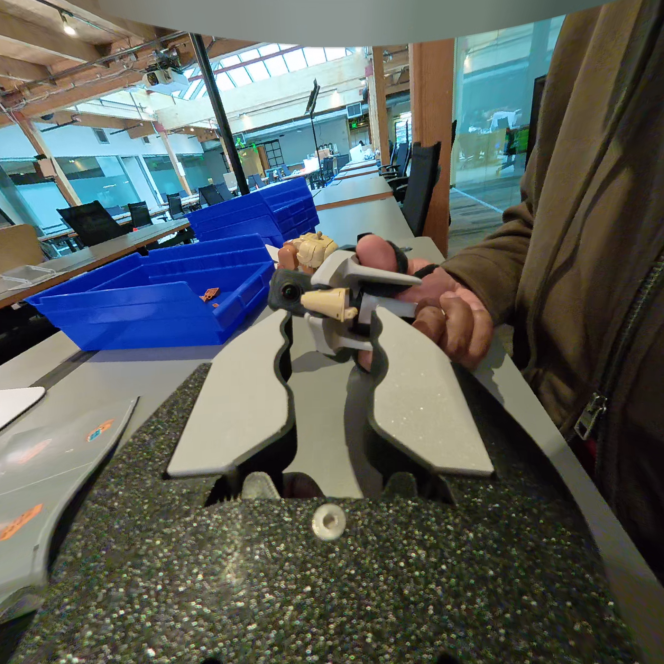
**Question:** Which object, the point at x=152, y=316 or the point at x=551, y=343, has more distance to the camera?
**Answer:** The point at x=152, y=316 is further.

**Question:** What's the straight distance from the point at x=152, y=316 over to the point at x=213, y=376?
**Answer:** ~35.3 centimeters

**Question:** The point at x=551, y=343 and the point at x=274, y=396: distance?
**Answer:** About 23.2 centimeters apart.

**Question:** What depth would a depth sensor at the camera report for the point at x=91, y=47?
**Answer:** The camera is 450.4 centimeters from the point at x=91, y=47.

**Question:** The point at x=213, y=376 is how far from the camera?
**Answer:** Around 8.7 centimeters.

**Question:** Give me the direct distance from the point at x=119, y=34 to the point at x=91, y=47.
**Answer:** I'd say 61.4 centimeters.

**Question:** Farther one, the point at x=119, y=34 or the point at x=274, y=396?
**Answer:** It would be the point at x=119, y=34.

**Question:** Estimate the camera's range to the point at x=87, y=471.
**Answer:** 22.8 centimeters from the camera.

